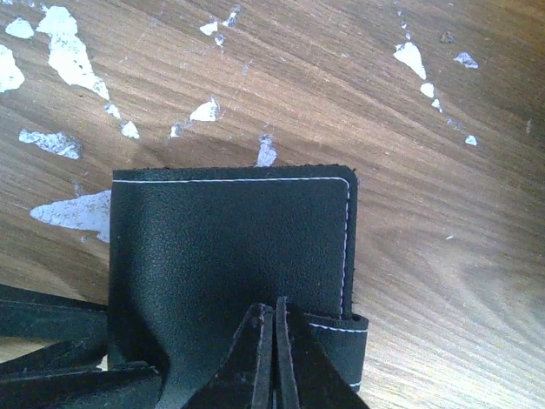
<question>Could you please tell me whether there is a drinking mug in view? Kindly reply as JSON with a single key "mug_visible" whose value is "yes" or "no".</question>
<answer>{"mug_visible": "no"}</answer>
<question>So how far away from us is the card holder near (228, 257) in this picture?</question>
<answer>Approximately 98 mm.</answer>
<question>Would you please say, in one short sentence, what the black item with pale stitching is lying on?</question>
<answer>It is lying on a brown wood-grain surface.</answer>
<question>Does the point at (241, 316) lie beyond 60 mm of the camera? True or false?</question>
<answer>True.</answer>
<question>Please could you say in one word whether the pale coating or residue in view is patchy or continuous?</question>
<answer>Patchy</answer>
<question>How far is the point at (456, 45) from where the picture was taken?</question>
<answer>Approximately 113 mm.</answer>
